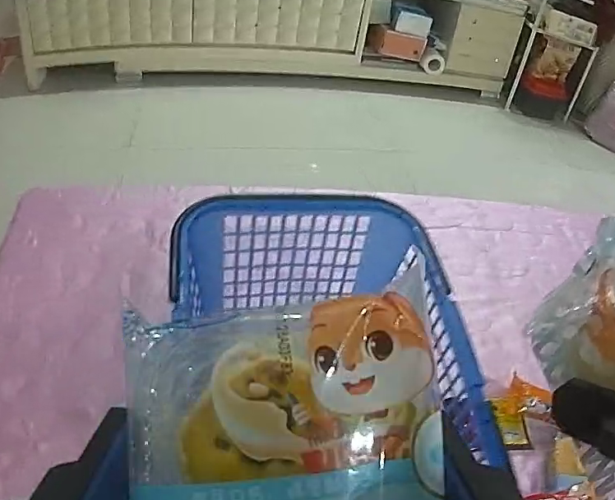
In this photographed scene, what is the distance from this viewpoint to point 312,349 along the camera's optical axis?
0.373 feet

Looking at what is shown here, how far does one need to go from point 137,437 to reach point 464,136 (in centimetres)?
155.3

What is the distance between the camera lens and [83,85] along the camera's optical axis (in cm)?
141.9

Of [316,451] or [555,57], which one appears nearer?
[316,451]

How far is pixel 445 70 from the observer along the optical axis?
63.34 inches

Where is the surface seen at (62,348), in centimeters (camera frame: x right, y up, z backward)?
(-20.1, -7.9, -37.6)

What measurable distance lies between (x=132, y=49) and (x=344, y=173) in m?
0.75

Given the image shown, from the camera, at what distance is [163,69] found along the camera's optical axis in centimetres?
145.7

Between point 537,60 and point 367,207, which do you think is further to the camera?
point 537,60

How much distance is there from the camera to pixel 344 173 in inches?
49.75

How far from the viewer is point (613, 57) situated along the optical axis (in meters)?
1.51

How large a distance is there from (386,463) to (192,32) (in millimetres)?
1481

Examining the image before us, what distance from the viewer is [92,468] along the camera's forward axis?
8.8cm

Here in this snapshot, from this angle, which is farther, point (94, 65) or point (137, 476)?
point (94, 65)

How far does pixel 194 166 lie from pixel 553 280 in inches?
35.78

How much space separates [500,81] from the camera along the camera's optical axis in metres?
1.65

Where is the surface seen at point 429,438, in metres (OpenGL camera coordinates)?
(0.027, -0.041, -0.104)

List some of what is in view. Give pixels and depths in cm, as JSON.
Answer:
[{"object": "blue basket", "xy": [292, 225], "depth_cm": 35.9}, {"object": "light blue pastry packet", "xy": [284, 464], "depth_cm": 10.1}, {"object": "pink quilted cloth", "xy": [70, 324], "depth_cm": 39.3}, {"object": "long white cabinet", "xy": [251, 11], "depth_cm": 134.6}]
